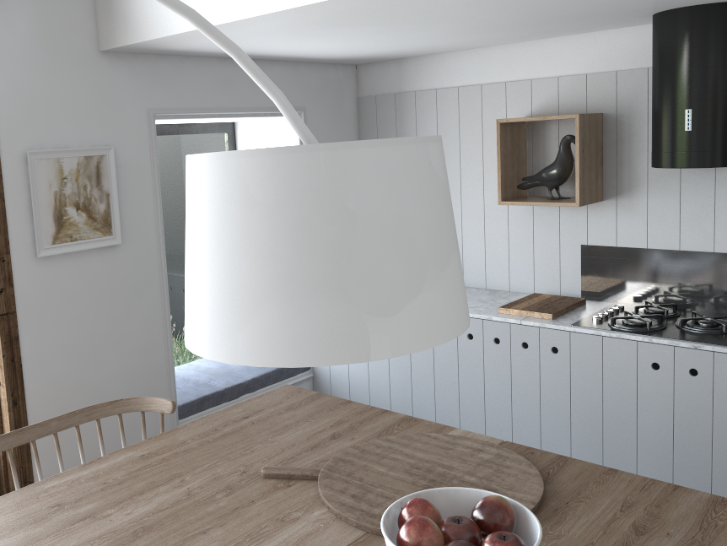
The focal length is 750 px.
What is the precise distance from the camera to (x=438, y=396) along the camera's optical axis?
4.13m

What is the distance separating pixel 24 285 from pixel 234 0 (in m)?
1.54

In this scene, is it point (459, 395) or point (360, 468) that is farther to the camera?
point (459, 395)

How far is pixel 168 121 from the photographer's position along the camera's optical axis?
404cm

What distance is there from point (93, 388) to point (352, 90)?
8.15ft

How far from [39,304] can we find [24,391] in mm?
387

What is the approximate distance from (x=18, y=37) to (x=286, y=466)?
86.5 inches

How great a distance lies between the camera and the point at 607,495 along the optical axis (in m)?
1.98

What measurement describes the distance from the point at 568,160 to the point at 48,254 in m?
2.57

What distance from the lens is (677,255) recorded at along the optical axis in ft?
12.4

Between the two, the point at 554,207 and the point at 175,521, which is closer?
the point at 175,521

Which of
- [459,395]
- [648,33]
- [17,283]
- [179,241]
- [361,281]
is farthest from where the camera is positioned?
[179,241]

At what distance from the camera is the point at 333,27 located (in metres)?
3.10

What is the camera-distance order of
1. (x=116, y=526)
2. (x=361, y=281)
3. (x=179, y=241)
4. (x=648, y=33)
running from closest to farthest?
(x=361, y=281)
(x=116, y=526)
(x=648, y=33)
(x=179, y=241)

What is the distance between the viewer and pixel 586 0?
284cm

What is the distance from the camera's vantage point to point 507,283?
14.4ft

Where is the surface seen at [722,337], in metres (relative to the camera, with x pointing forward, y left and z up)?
(3.32, -1.52, -0.27)

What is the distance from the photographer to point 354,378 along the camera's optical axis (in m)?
4.51

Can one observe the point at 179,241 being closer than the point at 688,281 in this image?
No

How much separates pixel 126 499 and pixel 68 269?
64.7 inches

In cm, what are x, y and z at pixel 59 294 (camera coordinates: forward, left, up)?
(333, 139, -10)

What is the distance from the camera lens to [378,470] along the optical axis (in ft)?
6.92

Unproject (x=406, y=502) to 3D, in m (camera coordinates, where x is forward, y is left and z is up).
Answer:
(1.61, -0.09, -0.48)
